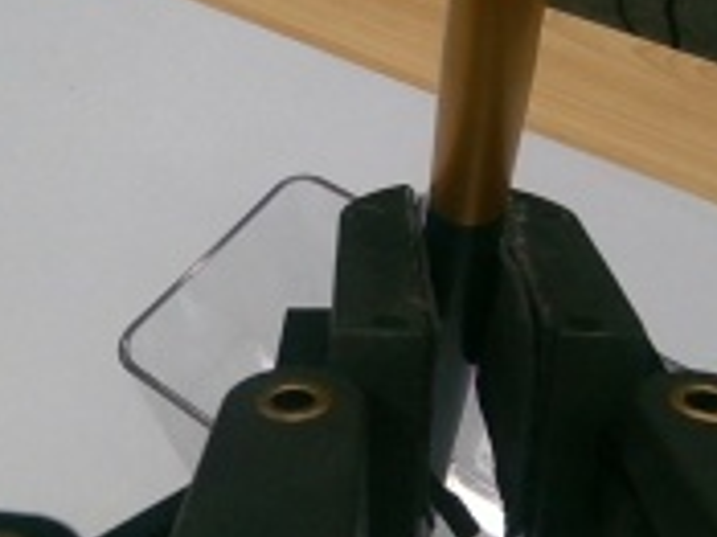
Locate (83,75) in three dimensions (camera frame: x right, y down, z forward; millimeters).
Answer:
(-121, -85, 394)

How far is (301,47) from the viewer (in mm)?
394

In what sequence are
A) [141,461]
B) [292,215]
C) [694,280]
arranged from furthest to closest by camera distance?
1. [694,280]
2. [141,461]
3. [292,215]

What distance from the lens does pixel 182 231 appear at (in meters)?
0.336

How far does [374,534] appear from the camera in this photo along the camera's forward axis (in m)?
0.086

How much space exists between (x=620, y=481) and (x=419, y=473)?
0.018 metres

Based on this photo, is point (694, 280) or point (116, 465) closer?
point (116, 465)

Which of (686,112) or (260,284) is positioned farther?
(686,112)

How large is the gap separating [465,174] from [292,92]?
0.295 m

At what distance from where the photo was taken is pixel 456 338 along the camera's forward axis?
0.336 feet

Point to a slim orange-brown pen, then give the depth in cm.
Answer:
(501, 18), 8.0 cm

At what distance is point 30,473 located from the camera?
0.281 m

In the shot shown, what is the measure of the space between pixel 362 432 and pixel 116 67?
35.7 centimetres

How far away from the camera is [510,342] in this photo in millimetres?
91

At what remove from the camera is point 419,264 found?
3.59 inches

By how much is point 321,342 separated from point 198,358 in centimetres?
11.7

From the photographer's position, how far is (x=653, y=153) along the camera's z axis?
1.208 ft

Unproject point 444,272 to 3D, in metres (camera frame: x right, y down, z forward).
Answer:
(0.010, 0.000, 0.098)
